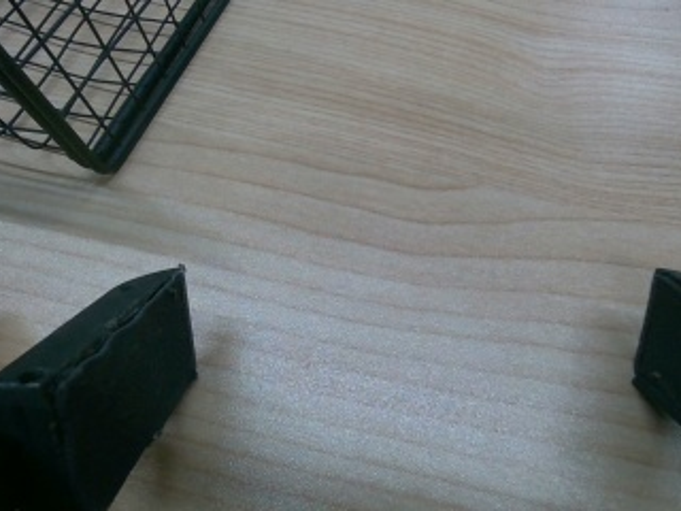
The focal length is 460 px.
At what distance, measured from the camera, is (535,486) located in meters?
0.08

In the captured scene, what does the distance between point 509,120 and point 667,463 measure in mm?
88

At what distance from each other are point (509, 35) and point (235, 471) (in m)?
0.14

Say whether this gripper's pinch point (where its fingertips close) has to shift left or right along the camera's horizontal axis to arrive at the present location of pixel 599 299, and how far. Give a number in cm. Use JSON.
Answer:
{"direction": "right", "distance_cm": 4.1}

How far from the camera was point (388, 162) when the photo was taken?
0.12m

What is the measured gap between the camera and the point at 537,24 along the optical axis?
0.14 m

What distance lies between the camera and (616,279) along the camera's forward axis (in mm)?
100

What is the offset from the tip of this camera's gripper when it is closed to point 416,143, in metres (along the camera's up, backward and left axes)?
(0.038, -0.010, -0.003)

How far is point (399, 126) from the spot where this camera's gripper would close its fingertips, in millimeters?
45

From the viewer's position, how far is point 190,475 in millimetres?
89

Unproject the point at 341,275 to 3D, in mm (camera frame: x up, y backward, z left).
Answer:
(-5, -105, 0)

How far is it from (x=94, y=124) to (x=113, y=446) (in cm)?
9.7

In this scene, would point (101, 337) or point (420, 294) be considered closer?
point (101, 337)

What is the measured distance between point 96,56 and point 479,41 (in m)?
0.12

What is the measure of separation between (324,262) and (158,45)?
9.1 centimetres

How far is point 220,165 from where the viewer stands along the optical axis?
0.12 m

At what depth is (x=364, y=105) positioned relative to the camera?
12.8 centimetres

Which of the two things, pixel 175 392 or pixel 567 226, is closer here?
pixel 175 392

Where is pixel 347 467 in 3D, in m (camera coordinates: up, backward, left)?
(-0.040, -0.087, -0.002)

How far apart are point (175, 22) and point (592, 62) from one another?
12.5cm

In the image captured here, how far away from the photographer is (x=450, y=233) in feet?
0.36

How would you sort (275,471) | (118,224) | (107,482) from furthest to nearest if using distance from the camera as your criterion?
(118,224)
(275,471)
(107,482)

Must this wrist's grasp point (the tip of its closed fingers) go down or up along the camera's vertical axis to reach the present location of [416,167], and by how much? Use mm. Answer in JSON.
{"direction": "up", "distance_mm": 31}

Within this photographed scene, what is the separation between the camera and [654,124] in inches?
4.71

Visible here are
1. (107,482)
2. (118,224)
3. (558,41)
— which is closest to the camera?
(107,482)

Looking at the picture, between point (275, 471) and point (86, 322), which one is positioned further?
point (275, 471)

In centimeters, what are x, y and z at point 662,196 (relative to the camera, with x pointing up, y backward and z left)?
(1.5, -10.9, -8.1)
